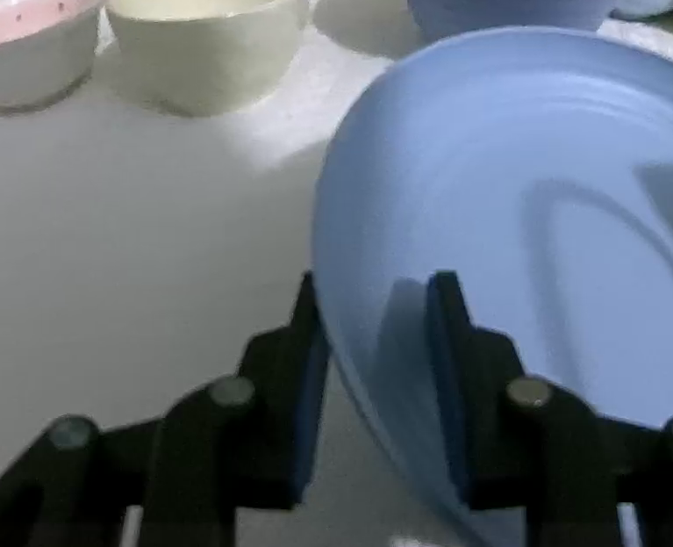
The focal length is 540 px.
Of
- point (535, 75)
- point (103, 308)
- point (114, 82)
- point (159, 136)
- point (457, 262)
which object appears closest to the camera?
point (457, 262)

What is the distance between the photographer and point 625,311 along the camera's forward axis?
137 millimetres

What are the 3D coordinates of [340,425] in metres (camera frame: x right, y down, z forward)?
(0.001, 0.050, 0.170)

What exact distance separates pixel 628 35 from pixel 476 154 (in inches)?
11.57

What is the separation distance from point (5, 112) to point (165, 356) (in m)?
0.224

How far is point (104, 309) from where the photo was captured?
0.200 metres

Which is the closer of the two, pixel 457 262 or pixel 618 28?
pixel 457 262

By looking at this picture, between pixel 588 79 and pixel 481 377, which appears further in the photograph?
pixel 588 79

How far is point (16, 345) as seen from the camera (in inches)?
7.33

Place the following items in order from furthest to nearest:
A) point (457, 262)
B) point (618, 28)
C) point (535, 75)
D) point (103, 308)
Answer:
point (618, 28), point (103, 308), point (535, 75), point (457, 262)

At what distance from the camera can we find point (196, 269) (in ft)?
0.704

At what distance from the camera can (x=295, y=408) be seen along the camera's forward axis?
3.33 inches

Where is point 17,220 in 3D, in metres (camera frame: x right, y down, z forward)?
(-0.156, -0.018, 0.231)

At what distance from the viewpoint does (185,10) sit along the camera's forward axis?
0.309m

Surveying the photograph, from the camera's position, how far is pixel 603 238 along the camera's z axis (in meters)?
0.150

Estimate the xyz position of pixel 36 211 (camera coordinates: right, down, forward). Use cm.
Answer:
(-14.8, -2.3, 23.5)

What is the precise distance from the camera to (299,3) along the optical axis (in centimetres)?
25.2

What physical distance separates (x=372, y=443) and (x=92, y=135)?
224mm

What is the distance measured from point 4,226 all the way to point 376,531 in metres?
0.211

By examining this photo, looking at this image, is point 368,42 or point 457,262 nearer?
point 457,262

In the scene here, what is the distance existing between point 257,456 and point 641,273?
0.124m

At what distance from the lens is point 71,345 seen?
0.619 feet

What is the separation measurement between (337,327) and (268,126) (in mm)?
195
